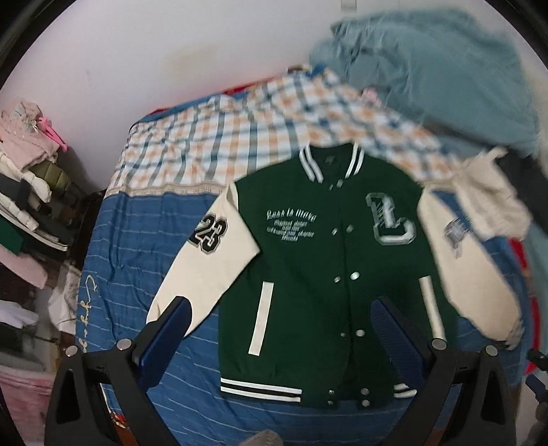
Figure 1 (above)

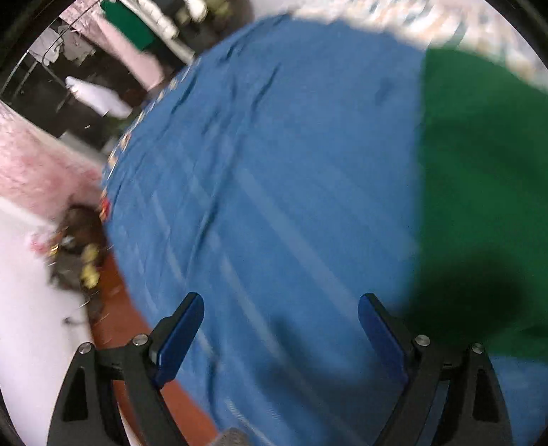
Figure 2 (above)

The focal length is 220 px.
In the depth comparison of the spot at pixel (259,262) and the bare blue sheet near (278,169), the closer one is the spot at pixel (259,262).
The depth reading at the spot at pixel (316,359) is 13.7 centimeters.
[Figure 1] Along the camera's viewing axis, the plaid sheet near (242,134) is 72.7 centimeters out.
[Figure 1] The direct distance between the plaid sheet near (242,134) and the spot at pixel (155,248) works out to 47.8 centimeters.
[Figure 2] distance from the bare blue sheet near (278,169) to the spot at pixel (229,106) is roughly 17.9 centimeters
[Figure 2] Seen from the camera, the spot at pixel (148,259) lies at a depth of 24.2 centimeters.
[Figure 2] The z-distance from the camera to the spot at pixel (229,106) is 31.3 centimeters.
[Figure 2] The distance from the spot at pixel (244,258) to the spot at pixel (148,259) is 14.3 centimeters.
